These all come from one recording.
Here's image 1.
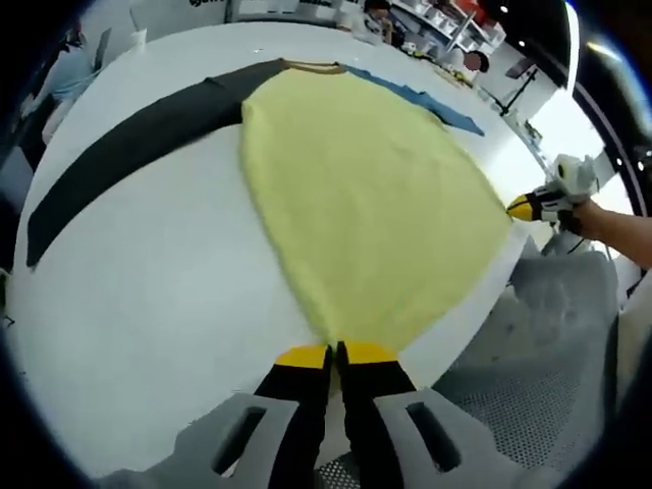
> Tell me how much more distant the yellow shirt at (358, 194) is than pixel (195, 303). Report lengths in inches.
Approximately 2.7 in.
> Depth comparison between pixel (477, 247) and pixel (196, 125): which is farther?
The more distant is pixel (477, 247).
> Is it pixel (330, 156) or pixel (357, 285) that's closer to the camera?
Pixel (357, 285) is closer.
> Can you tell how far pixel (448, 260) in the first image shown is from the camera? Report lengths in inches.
I'd estimate 7.1 in.
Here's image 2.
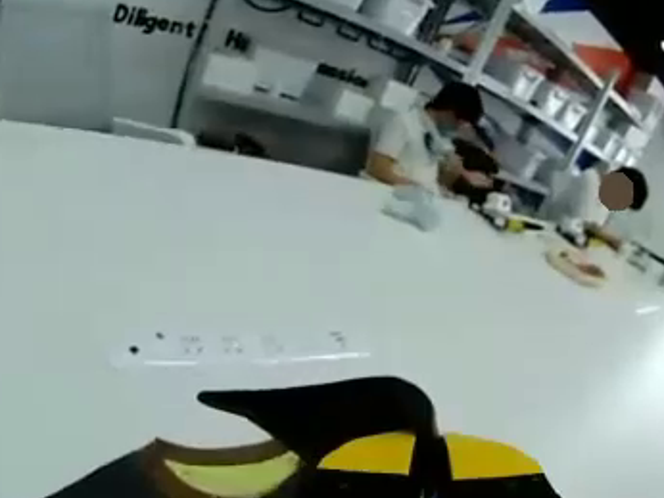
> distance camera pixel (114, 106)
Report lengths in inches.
Looks like 81.7 in.
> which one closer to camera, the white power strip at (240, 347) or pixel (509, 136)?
The white power strip at (240, 347).
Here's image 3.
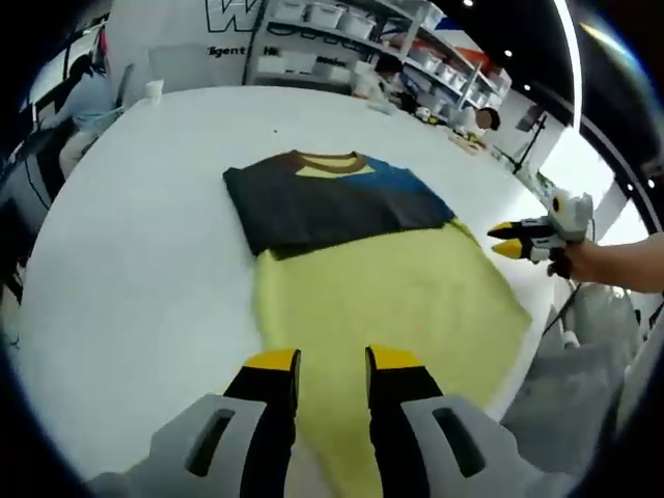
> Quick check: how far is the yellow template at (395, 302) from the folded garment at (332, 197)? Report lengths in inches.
I'd say 6.0 in.
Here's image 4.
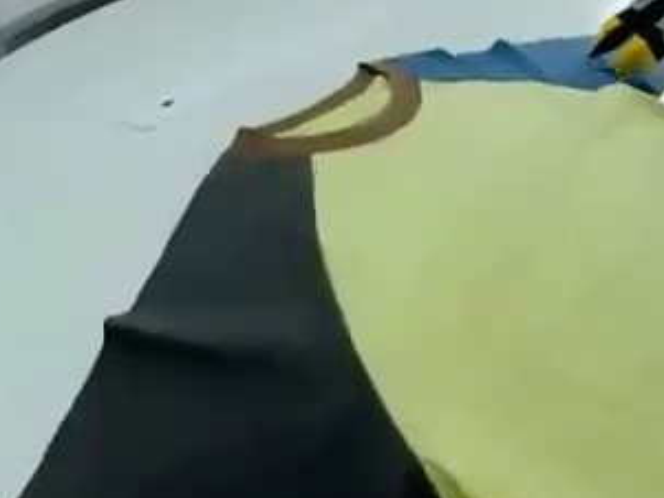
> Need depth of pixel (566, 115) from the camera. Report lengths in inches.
Depth: 11.0 in.
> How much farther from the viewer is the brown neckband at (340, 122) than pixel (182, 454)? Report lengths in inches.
5.4 in, approximately.
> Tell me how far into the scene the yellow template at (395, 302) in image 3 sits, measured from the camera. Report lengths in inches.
Its depth is about 8.1 in.
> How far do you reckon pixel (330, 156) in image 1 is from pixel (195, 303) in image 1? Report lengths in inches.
About 6.4 in apart.
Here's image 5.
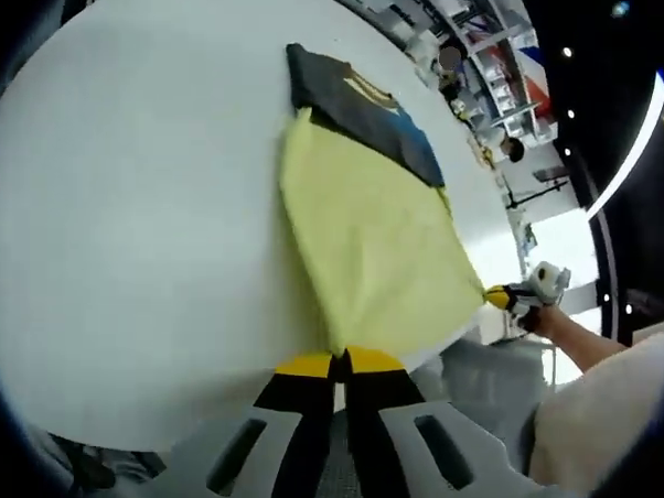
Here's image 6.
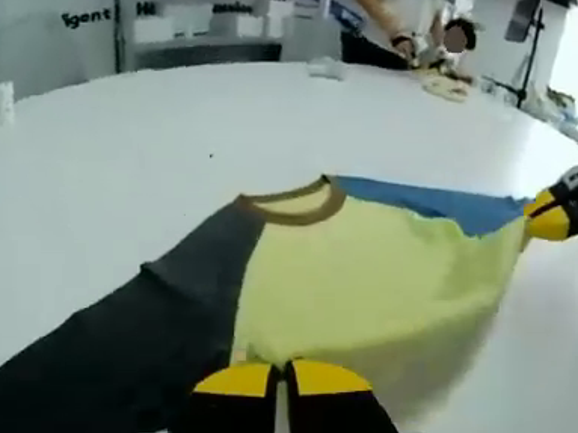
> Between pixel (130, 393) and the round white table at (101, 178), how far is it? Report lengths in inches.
11.2 in or so.
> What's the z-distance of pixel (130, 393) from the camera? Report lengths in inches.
It's roughly 6.7 in from the lens.
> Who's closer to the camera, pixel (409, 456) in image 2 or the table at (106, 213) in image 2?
I'd say pixel (409, 456) in image 2.
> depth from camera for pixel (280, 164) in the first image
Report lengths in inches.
About 6.6 in.
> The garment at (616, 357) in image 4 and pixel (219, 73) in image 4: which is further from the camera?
Pixel (219, 73) in image 4 is the more distant one.
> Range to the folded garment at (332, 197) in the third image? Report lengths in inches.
Somewhere near 11.0 in.
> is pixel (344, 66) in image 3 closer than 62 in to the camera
No
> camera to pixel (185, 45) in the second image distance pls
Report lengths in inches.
About 81.9 in.
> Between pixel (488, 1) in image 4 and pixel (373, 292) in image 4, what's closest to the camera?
I'd say pixel (373, 292) in image 4.
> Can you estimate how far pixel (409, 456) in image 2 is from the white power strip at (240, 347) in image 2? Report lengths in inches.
Roughly 12.9 in in a straight line.
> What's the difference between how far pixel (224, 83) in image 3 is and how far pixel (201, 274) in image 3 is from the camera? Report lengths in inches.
57.7 in more distance.
